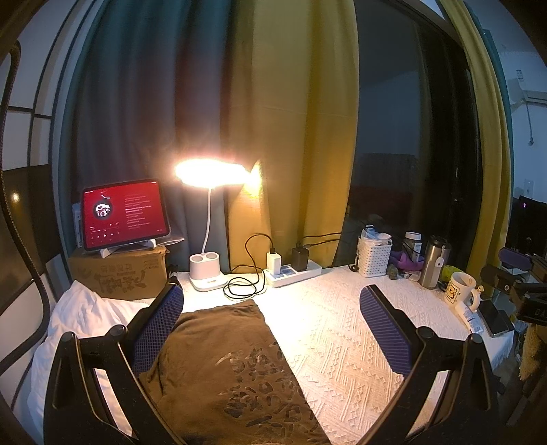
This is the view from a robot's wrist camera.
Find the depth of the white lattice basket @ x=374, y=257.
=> ~61.8cm
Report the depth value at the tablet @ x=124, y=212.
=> ~44.0cm
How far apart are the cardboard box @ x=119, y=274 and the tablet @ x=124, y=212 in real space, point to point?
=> ~15.8cm
